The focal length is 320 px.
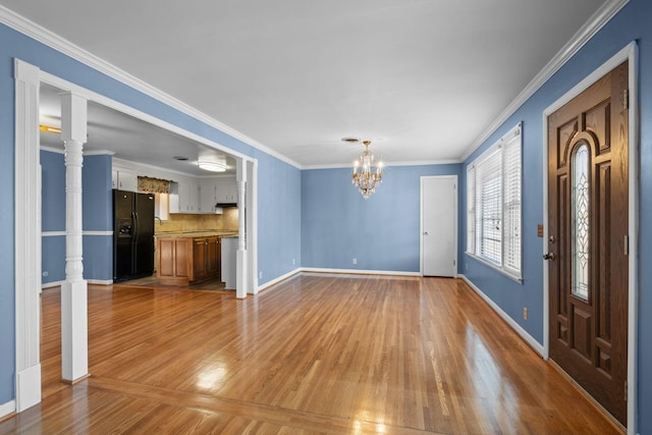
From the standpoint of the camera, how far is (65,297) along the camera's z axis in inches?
99.2

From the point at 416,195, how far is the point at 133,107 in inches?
219

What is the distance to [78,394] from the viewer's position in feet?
7.59

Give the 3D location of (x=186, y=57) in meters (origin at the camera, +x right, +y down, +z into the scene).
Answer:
(-1.11, -1.28, 2.58)

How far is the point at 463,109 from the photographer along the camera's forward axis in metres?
3.82

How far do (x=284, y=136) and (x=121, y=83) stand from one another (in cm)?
240

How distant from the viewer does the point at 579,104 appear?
2.31m

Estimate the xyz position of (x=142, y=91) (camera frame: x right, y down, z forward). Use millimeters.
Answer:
(-1757, -1207, 3080)

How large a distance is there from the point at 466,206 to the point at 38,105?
6480 millimetres

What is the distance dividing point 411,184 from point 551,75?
14.3ft

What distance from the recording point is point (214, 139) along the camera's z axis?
14.1 ft

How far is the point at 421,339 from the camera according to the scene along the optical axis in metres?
3.33

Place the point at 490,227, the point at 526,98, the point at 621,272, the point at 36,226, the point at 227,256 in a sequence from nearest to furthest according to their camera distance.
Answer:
1. the point at 621,272
2. the point at 36,226
3. the point at 526,98
4. the point at 490,227
5. the point at 227,256

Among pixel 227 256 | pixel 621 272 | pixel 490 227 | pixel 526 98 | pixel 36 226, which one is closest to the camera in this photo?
pixel 621 272

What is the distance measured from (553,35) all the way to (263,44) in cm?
207

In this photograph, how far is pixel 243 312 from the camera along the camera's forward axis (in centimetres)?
433

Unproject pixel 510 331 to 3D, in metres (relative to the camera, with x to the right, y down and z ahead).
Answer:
(2.04, 1.26, 3.56)

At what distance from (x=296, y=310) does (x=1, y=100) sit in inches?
140

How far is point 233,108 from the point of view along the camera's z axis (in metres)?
3.76

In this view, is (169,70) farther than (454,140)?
No

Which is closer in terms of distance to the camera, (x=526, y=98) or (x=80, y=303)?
(x=80, y=303)

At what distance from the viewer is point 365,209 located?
289 inches

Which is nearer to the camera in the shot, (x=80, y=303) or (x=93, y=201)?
(x=80, y=303)
